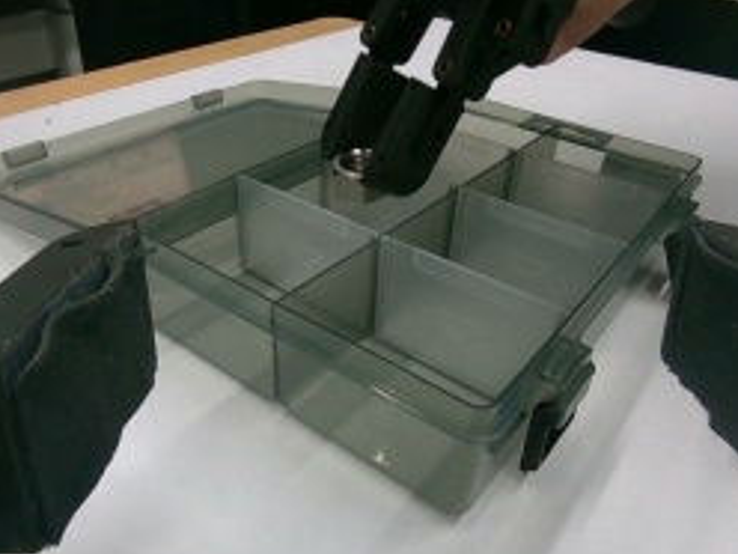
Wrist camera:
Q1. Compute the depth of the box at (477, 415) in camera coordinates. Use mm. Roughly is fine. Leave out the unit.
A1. 142

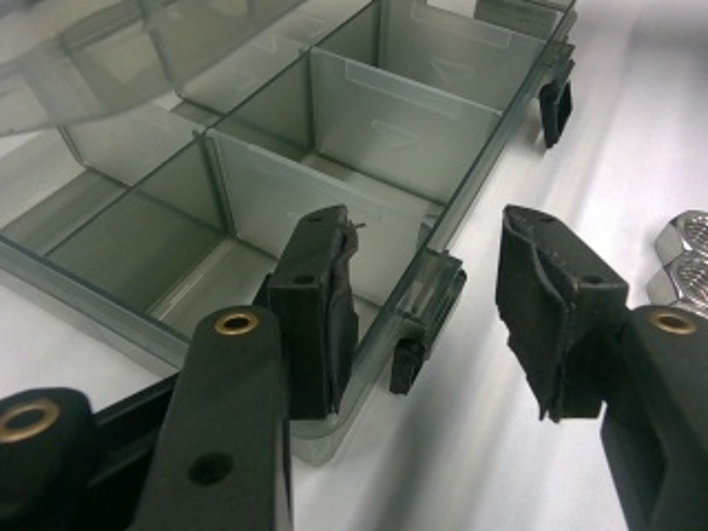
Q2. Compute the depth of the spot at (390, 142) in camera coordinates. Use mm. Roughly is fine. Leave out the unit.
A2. 156

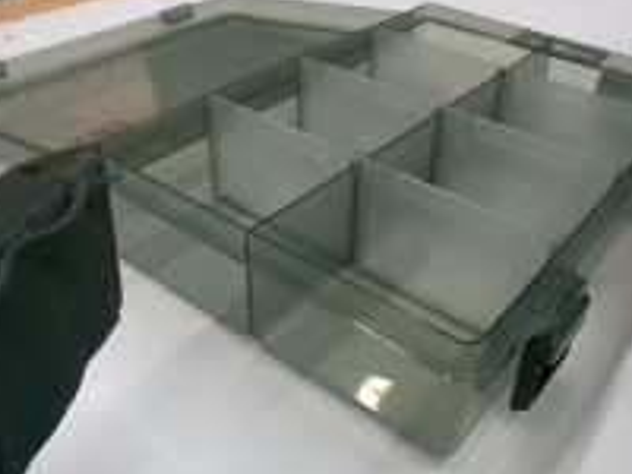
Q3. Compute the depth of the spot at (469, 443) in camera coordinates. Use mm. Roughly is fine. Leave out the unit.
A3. 174

